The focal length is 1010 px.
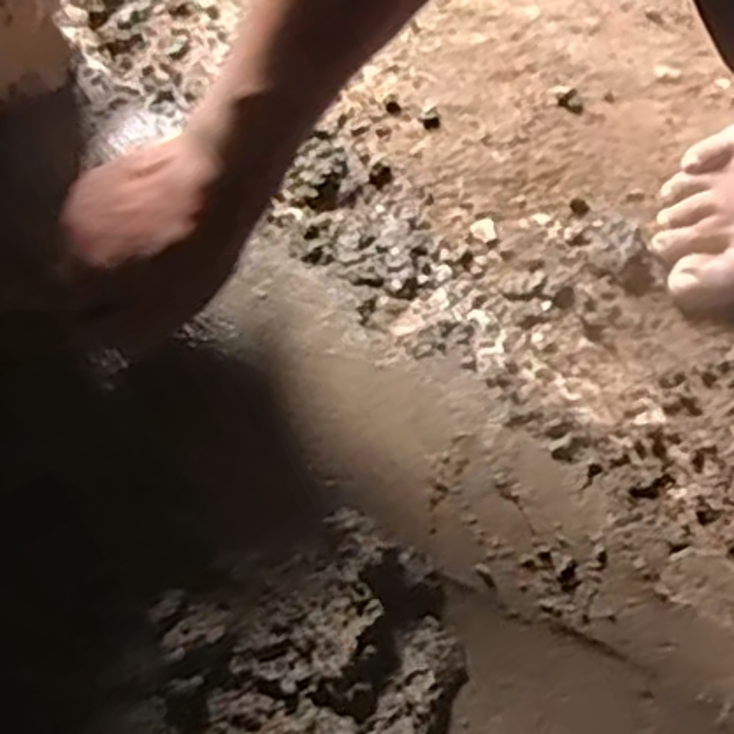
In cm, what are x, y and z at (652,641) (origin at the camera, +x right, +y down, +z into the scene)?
(14.1, 13.5, 49.8)

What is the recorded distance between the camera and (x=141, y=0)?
2.161 ft

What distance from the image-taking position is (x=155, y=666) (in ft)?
1.631

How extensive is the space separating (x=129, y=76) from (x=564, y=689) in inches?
17.42

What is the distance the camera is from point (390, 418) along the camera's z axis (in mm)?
548

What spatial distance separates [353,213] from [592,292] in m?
0.147

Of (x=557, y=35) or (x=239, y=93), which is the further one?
(x=557, y=35)

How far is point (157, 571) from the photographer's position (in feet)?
1.712

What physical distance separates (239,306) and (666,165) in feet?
0.882

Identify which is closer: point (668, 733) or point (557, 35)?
point (668, 733)

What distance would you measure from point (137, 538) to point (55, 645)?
0.064m

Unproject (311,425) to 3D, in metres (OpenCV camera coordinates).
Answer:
(-0.030, 0.032, 0.552)

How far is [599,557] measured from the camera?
514 millimetres

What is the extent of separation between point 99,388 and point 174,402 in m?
0.041

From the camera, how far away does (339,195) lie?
1.973 ft

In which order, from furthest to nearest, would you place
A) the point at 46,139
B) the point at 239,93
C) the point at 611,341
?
the point at 46,139, the point at 611,341, the point at 239,93

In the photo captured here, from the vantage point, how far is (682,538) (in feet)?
1.694

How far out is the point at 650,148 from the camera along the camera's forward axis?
23.95 inches

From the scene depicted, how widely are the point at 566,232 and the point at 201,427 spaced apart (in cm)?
23.8

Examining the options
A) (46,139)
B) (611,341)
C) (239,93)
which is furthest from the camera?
(46,139)

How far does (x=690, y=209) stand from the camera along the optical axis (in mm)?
574

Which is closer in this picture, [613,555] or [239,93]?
[239,93]

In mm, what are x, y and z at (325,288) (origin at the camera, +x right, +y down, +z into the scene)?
(-23, -45, 577)
